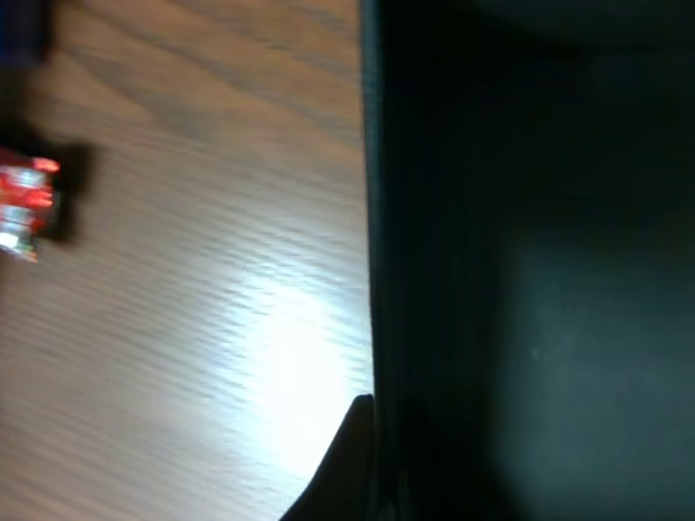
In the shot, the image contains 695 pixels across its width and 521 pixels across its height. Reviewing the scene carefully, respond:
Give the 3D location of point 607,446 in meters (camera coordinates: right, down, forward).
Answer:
(0.081, 0.058, 0.141)

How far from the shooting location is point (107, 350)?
182 millimetres

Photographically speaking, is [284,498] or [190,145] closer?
[190,145]

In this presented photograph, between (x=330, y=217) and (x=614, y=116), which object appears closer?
(x=614, y=116)

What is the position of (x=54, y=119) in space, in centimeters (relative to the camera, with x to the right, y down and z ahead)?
(-9.8, -4.7, 16.4)

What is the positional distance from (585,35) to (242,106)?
0.099 meters

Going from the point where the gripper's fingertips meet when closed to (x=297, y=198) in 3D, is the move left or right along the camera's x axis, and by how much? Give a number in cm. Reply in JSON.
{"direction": "left", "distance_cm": 2.2}

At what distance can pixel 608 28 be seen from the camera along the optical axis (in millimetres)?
114

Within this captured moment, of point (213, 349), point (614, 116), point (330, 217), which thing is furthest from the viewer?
point (213, 349)

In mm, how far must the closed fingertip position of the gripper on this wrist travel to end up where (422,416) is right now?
63

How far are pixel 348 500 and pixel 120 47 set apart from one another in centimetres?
15.2

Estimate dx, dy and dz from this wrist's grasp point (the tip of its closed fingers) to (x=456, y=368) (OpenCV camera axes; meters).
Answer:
(0.028, 0.000, 0.051)

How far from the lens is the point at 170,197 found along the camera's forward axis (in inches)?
6.32

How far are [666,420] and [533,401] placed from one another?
0.040 meters

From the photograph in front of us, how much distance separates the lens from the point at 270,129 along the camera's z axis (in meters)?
0.147

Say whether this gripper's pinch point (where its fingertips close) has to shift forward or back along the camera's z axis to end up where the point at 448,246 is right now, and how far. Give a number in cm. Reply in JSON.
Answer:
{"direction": "forward", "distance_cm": 4.3}

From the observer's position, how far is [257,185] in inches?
6.00

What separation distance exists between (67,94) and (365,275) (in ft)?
0.378

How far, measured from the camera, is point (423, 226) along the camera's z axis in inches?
5.42

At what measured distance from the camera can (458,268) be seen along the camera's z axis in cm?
13.8

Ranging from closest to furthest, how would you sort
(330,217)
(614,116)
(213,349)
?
(614,116)
(330,217)
(213,349)

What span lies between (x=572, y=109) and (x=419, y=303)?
0.070 m

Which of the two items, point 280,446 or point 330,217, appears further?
point 280,446

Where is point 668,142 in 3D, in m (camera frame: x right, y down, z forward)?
(0.085, -0.031, 0.117)

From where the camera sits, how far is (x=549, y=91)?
121mm

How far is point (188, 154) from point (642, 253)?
141mm

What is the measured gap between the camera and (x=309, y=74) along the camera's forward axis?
140 millimetres
